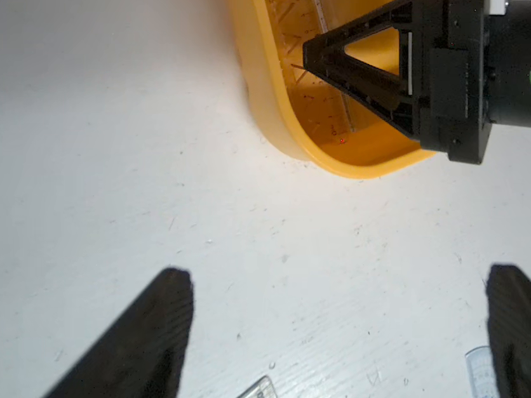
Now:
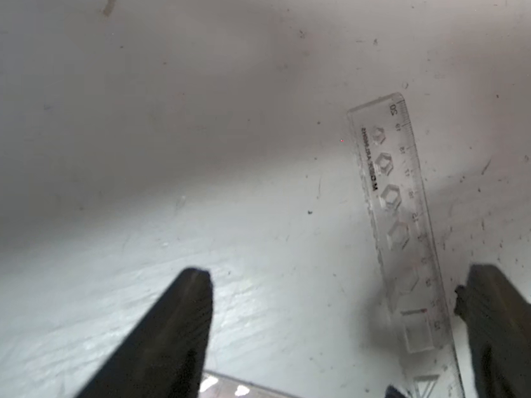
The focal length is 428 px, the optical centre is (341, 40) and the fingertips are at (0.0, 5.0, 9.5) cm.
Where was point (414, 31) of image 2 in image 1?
[276, 309]
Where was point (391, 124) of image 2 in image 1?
out of view
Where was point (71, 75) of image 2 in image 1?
out of view
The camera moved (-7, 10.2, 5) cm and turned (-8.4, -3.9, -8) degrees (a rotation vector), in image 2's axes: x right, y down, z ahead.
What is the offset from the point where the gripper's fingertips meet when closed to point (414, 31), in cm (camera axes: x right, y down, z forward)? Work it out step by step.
Same point in image 1: (276, 309)
Lens distortion: small, but non-square pixels can throw off triangulation
Depth by eye ≈ 20.5 cm
Right of the camera = (x - centre x) · depth / focal length = (414 - 341) · 20.5 / 428 = 3.5 cm
Down from the camera = (y - centre y) · depth / focal length = (31 - 40) · 20.5 / 428 = -0.4 cm
Offset = (right, down, depth) - fingertips = (3.5, -0.4, 20.5) - (0.0, 5.0, 9.5) = (3.5, -5.4, 11.0) cm
Between the fingers? no
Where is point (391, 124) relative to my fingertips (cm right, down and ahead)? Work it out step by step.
Same point in image 1: out of view, so can't triangulate
Depth by eye ≈ 19.5 cm
Right of the camera ≈ 2.3 cm
Down from the camera ≈ 3.6 cm
Offset = (right, down, depth) - fingertips = (2.3, 3.6, 19.5) - (0.0, 5.0, 9.5) = (2.3, -1.4, 10.0) cm
Between the fingers? no
